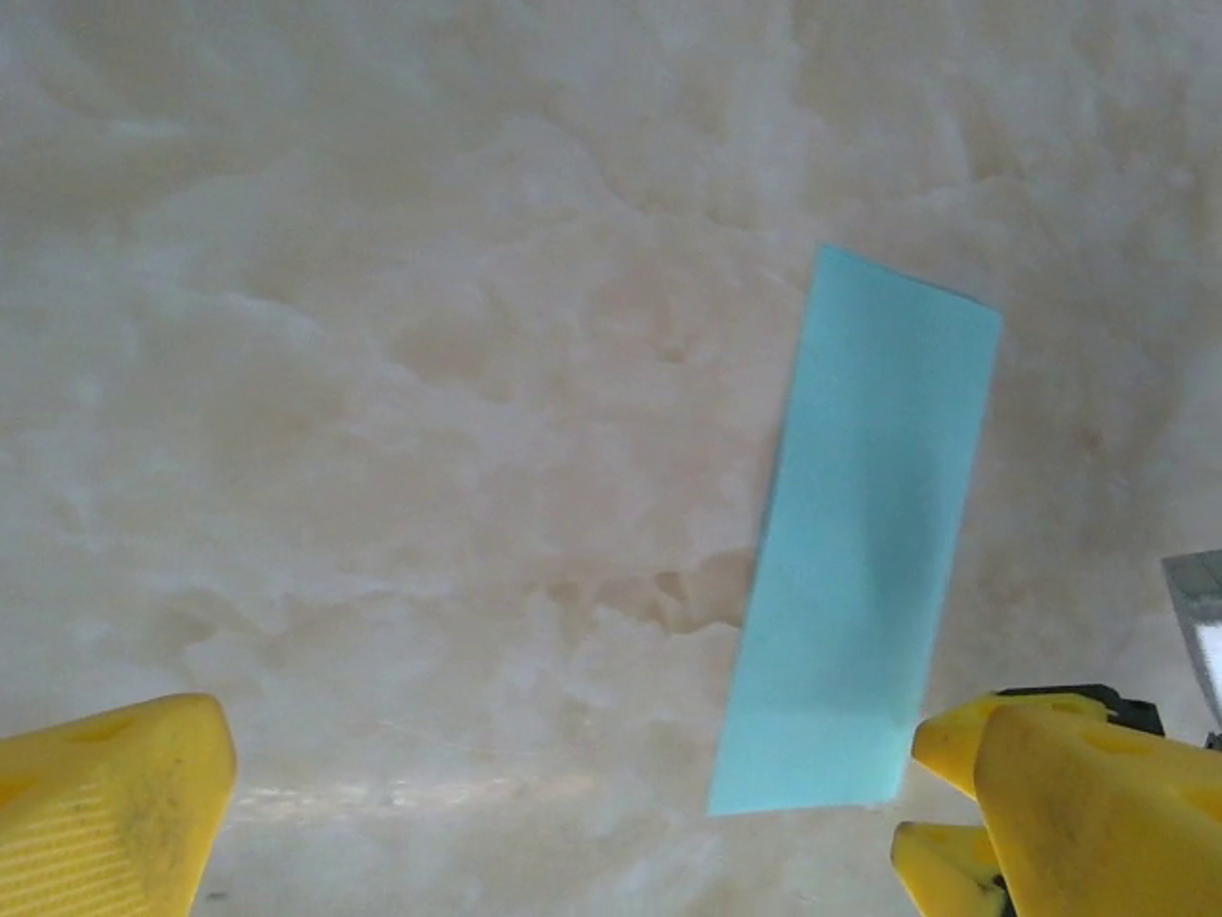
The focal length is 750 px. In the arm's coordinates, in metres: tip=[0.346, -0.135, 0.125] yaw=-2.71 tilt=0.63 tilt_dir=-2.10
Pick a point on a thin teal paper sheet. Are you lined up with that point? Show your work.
Thin teal paper sheet: at (892, 371)
Where the gripper would land, going straight down: (374, 558)
Error right in the picture ≈ 0.184 m
Error up in the picture ≈ 0.048 m
Picture right, in the arm's axes = (cos(yaw), sin(yaw)) = (cos(-2.71), sin(-2.71)) = (-0.908, -0.418)
Picture up, in the arm's axes = (-sin(yaw), cos(yaw)) = (0.418, -0.908)
Move = error right × picture right + error up × picture up = 0.184 × (-0.908, -0.418) + 0.048 × (0.418, -0.908) = (-0.147, -0.120) m
Target = tip + move = (0.346, -0.135) + (-0.147, -0.120) = (0.199, -0.255) m
Distance to move = √((-0.147)² + (-0.120)²) = 0.190 m
Lined up (within 0.02 m)? 0.190 ≥ 0.02, so no
